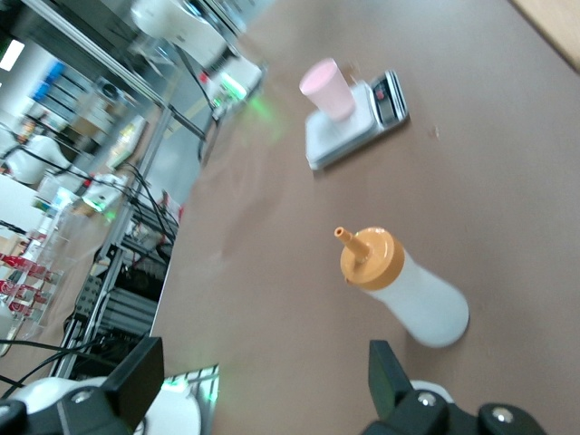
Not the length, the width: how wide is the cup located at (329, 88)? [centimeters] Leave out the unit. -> 6.6
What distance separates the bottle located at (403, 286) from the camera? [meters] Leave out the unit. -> 0.302
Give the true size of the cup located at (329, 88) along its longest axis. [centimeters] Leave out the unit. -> 11.2
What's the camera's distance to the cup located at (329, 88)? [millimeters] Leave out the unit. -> 598
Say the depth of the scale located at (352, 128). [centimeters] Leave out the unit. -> 62.0
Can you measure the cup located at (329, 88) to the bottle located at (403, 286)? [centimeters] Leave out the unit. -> 41.1
